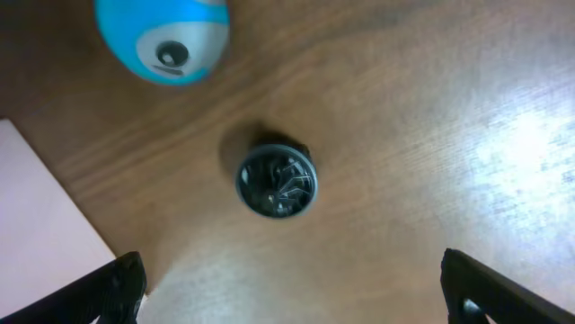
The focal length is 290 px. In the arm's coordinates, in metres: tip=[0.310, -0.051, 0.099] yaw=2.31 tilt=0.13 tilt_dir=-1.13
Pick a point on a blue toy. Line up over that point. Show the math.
Blue toy: pixel (166, 35)
Going straight down, the gripper lands at: (303, 164)
Offset right in the image ≈ -0.058 m
Offset up in the image ≈ 0.070 m
Image right, in the arm's axes = (cos(yaw), sin(yaw)) = (cos(2.31), sin(2.31)) = (-0.674, 0.739)
Image up, in the arm's axes = (-sin(yaw), cos(yaw)) = (-0.739, -0.674)
Move = offset right · image right + offset up · image up = -0.058 · (-0.674, 0.739) + 0.070 · (-0.739, -0.674) = (-0.013, -0.090) m
Goal = tip + move = (0.310, -0.051) + (-0.013, -0.090) = (0.297, -0.141) m
Length of the move = √((-0.013)² + (-0.090)²) = 0.091 m
Lined up to begin with (within 0.02 m)? 0.091 ≥ 0.02, so no
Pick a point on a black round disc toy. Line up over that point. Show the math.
Black round disc toy: pixel (276, 178)
Going straight down, the gripper lands at: (303, 164)
Offset right in the image ≈ -0.016 m
Offset up in the image ≈ -0.010 m
Image right, in the arm's axes = (cos(yaw), sin(yaw)) = (cos(2.31), sin(2.31)) = (-0.674, 0.739)
Image up, in the arm's axes = (-sin(yaw), cos(yaw)) = (-0.739, -0.674)
Move = offset right · image right + offset up · image up = -0.016 · (-0.674, 0.739) + (-0.010) · (-0.739, -0.674) = (0.018, -0.005) m
Goal = tip + move = (0.310, -0.051) + (0.018, -0.005) = (0.328, -0.056) m
Length of the move = √(0.018² + (-0.005)²) = 0.019 m
Lined up to begin with (within 0.02 m)? 0.019 < 0.02, so yes
